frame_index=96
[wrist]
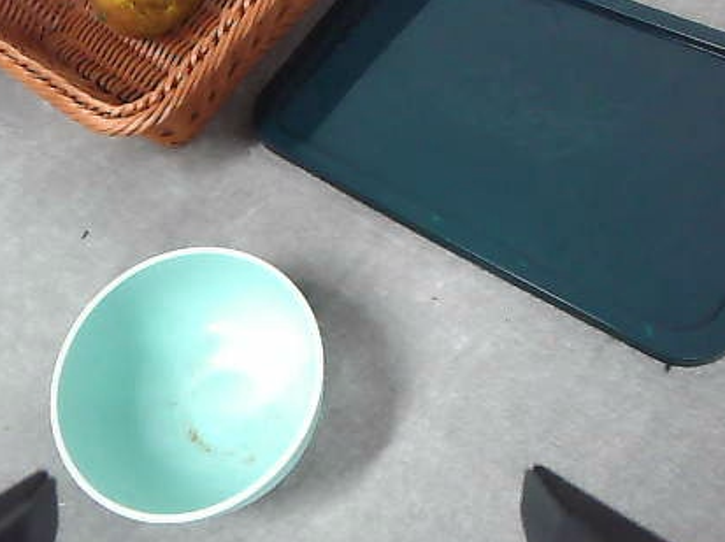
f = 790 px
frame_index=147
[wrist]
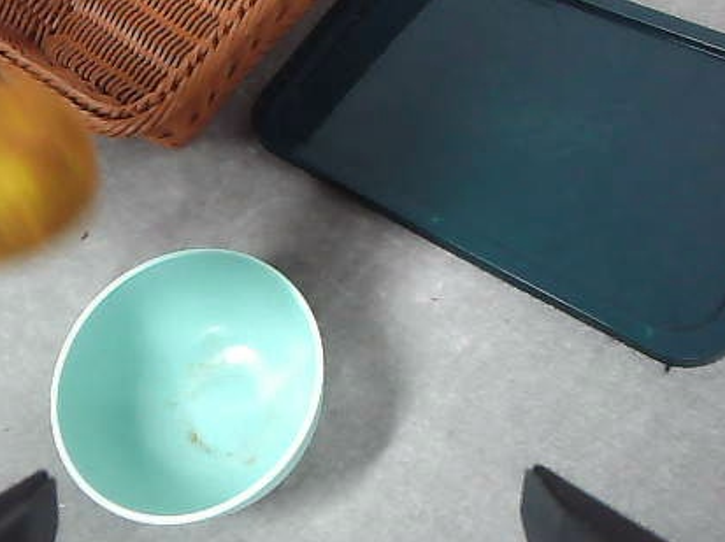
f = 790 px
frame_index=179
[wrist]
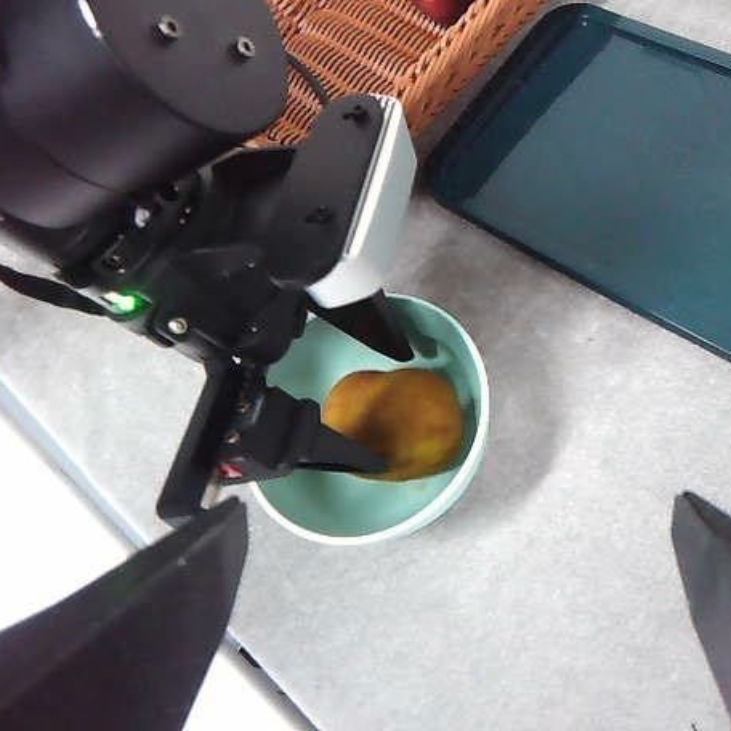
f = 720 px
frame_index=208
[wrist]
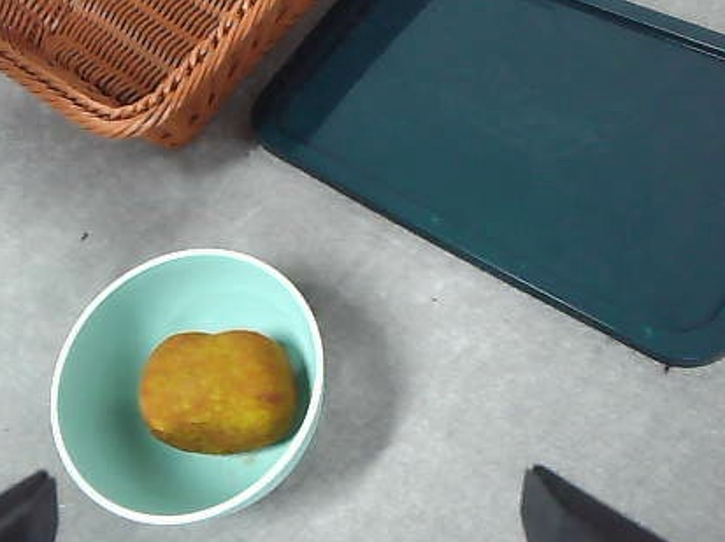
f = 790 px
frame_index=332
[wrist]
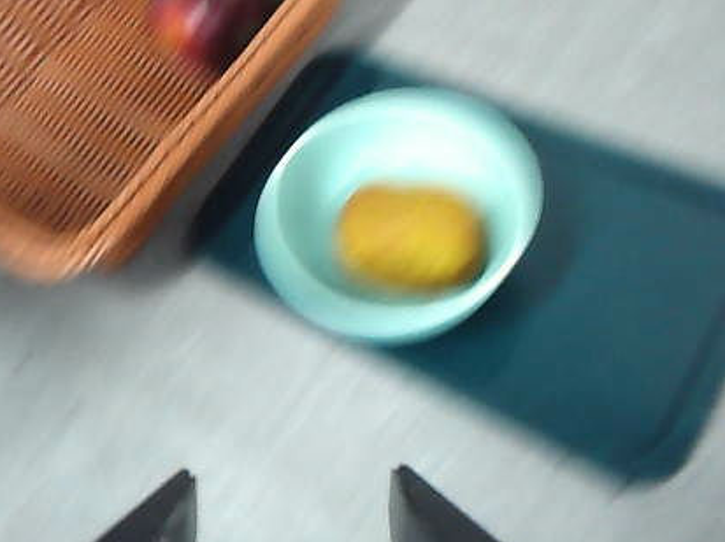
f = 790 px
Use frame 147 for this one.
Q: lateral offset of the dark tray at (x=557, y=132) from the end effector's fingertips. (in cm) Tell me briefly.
Roughly 13.2 centimetres right for the dark tray at (x=557, y=132).
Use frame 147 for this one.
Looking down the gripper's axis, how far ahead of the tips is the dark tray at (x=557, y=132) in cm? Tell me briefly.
29.2 centimetres or so.
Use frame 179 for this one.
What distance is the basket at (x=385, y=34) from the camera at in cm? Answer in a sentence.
I'd estimate 49.0 centimetres.
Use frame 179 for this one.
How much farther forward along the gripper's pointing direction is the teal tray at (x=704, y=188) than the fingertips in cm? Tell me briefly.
Roughly 29.2 centimetres ahead of the tips.
